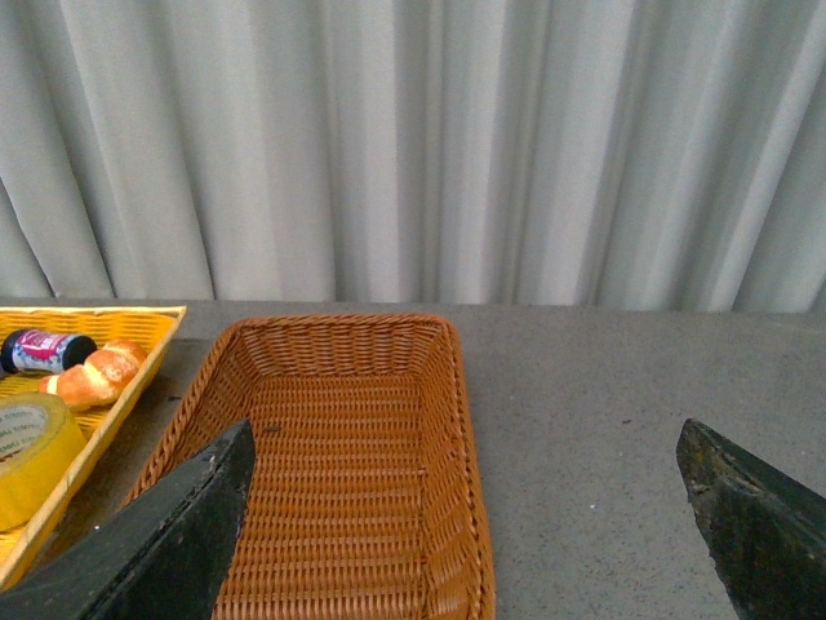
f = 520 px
The sideways correction needed to align the end effector with the tape at (41, 438) is 29.8 cm to the left.
To line the gripper up with the basket at (365, 523), it needs to move 4.5 cm to the left.
The vertical component of the tape at (41, 438)'s offset from the gripper axis, in the wrist image, is 21.1 cm down.
The distance from the camera to the tape at (41, 438) is 39.6 cm.
Along the gripper's pointing direction, the basket at (365, 523) lies ahead of the fingertips by 18.3 cm.
